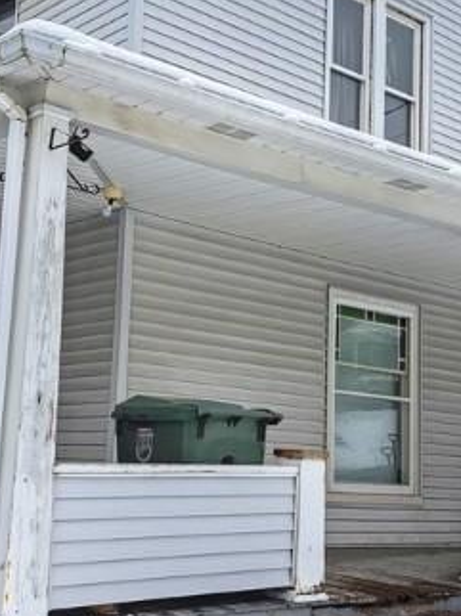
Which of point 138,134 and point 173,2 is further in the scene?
point 173,2

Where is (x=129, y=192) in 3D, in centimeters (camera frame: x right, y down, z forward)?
(-73, -83, 756)

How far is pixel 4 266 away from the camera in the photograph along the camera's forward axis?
17.5 feet

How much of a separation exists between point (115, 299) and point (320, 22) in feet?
12.1

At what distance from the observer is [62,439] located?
841 cm

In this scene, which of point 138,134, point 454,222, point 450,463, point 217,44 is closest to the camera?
point 138,134

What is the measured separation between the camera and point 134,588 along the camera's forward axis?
5526 mm

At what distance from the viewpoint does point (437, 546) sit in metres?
10.3

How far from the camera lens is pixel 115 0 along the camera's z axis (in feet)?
28.7

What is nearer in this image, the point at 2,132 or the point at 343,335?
the point at 2,132

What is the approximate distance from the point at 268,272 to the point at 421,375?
219 cm

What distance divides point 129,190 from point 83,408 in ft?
6.09

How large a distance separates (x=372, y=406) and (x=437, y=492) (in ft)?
3.97

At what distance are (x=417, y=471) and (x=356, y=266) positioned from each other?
2112mm

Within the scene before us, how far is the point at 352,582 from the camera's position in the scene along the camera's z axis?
24.8 ft

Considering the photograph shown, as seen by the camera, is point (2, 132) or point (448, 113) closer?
point (2, 132)

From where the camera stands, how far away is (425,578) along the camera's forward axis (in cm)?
785

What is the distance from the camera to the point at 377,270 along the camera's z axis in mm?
9995

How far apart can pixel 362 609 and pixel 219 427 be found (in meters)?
1.45

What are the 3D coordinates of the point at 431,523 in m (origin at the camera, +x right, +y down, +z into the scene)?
(1.98, 2.13, 10.29)

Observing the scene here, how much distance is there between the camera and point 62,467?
5.27 metres

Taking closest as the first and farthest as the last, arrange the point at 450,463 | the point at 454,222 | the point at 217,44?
the point at 454,222, the point at 217,44, the point at 450,463

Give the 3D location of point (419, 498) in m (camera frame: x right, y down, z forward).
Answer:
(1.85, 1.86, 10.19)
